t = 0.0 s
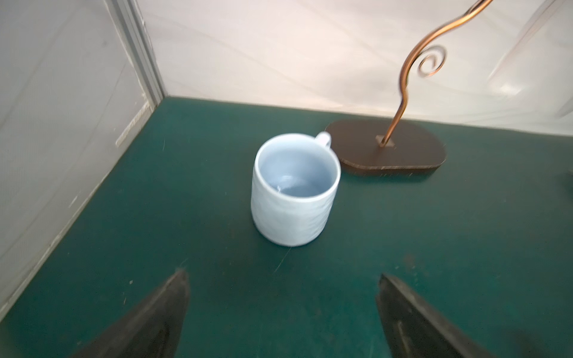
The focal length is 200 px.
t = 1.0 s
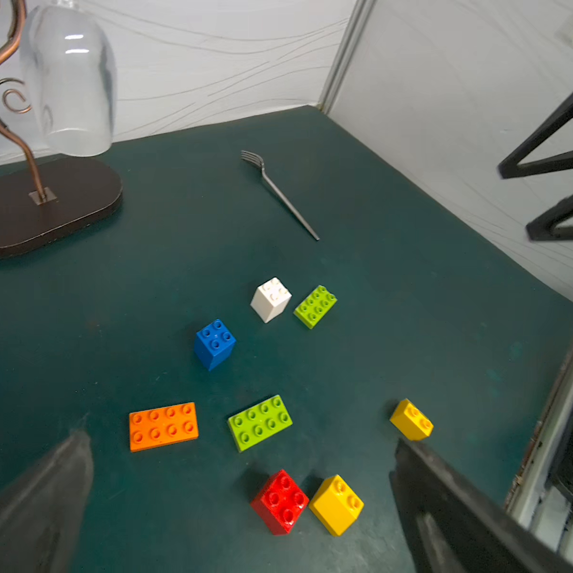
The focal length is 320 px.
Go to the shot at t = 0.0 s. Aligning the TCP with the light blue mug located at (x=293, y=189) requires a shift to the right.
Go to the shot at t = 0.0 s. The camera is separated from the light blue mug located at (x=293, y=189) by twenty-eight centimetres.
